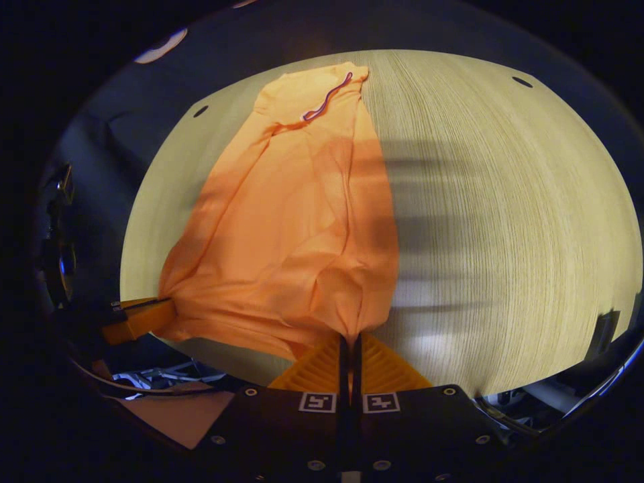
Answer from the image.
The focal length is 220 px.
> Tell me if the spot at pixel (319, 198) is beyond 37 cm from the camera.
No.
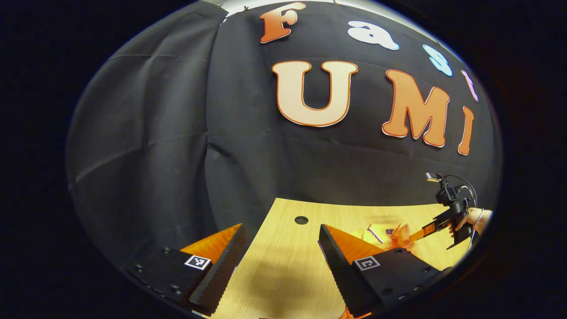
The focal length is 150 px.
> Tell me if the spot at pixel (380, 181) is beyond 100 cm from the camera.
No.
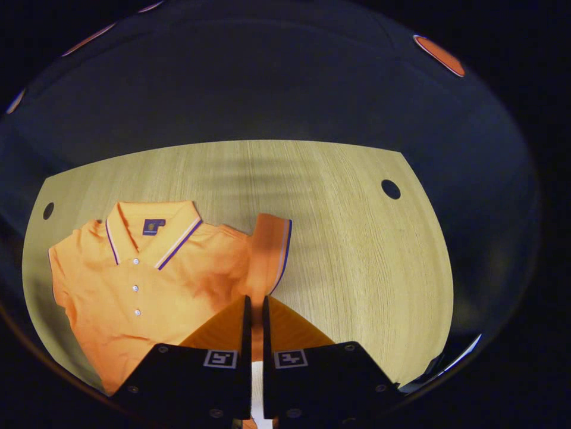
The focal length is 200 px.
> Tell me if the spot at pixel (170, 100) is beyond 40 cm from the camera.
No.
